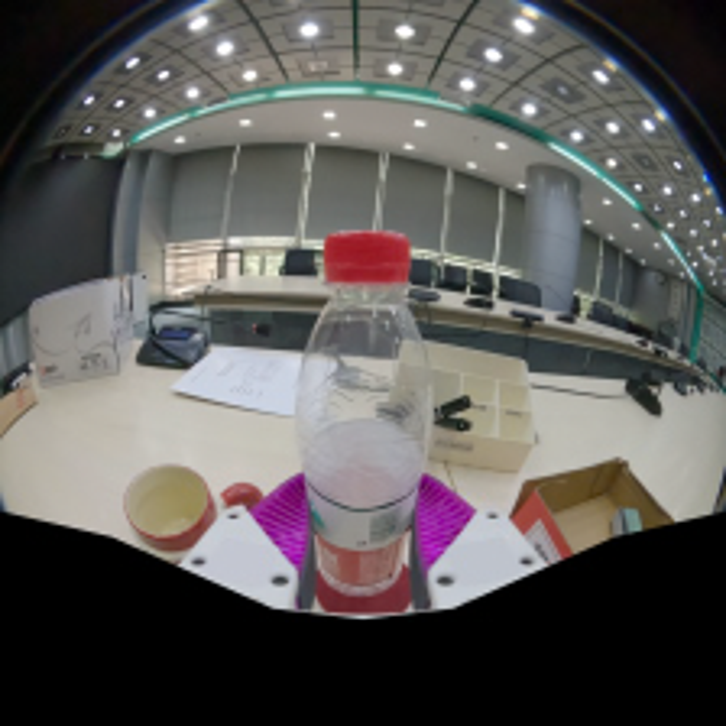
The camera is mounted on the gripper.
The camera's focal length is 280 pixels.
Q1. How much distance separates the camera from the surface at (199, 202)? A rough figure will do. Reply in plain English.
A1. About 3.6 m from the camera.

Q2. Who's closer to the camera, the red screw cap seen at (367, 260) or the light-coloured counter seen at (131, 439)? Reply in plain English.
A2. I'd say the red screw cap.

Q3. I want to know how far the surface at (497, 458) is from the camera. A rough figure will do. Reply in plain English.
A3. Somewhere near 0.3 m.

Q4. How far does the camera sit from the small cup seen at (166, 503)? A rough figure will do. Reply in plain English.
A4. Depth: 0.2 m.

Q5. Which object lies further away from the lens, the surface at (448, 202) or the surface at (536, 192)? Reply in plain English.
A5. The surface at (448, 202), by depth.

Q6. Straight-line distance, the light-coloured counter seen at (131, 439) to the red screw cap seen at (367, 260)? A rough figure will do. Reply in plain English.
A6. About 0.4 m apart.

